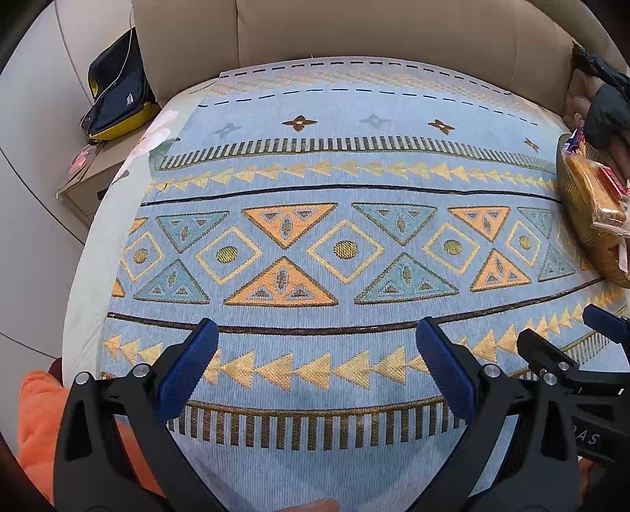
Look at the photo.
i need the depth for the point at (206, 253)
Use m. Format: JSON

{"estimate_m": 0.198}

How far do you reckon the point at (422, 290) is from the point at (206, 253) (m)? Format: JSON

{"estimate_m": 0.183}

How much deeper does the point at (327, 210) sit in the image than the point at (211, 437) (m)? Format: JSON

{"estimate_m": 0.090}

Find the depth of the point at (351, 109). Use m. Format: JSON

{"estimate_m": 0.296}

